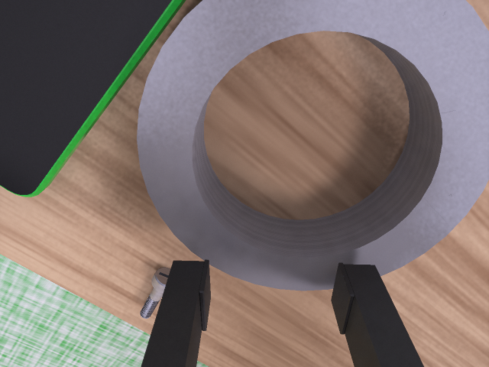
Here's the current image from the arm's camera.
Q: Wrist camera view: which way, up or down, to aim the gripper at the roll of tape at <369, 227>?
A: Up
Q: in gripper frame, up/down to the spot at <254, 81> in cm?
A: 6.4 cm up
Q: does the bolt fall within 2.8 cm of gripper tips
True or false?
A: False
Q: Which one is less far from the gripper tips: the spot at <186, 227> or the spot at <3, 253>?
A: The spot at <186, 227>
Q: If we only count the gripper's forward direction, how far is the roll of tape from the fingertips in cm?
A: 1.2 cm
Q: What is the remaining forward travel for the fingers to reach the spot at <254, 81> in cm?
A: 3.0 cm
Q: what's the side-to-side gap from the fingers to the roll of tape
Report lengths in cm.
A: 3.6 cm right
